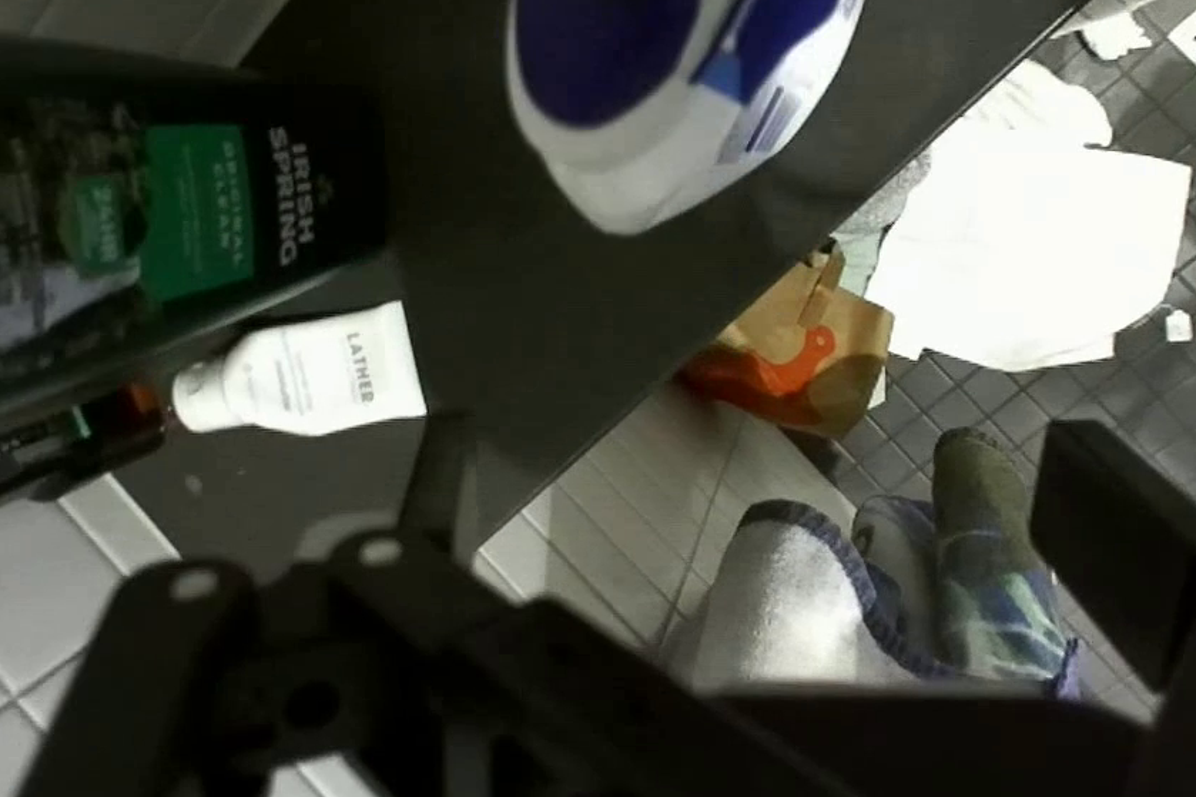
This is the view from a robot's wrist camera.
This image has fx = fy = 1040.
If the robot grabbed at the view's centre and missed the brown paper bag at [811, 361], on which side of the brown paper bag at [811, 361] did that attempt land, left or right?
left

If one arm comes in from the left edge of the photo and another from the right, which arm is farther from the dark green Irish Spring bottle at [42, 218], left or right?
right

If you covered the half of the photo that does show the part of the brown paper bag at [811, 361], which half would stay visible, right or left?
left

